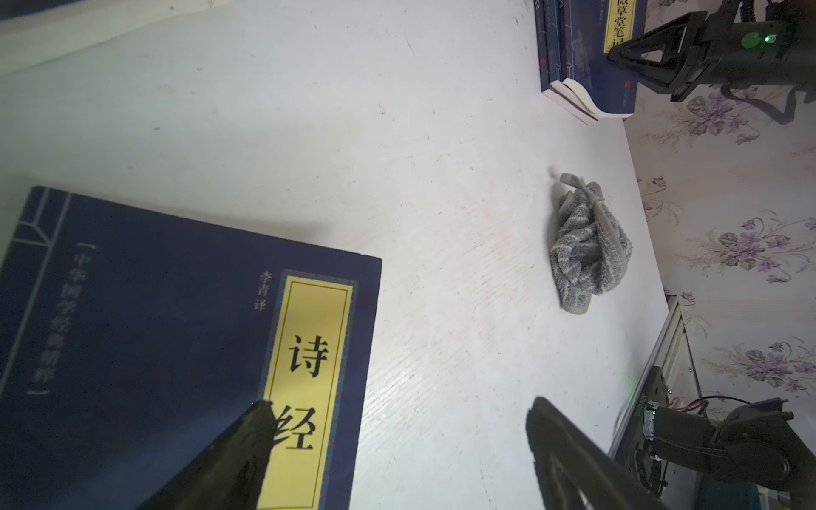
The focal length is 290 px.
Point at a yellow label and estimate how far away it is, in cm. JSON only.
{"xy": [313, 321], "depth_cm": 13.4}
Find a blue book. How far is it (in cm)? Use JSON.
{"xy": [168, 319], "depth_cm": 11.4}
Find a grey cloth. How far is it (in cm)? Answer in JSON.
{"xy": [590, 252], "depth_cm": 30.3}
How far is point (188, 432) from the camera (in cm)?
11.3
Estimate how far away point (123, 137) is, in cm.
12.1
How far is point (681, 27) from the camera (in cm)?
35.0
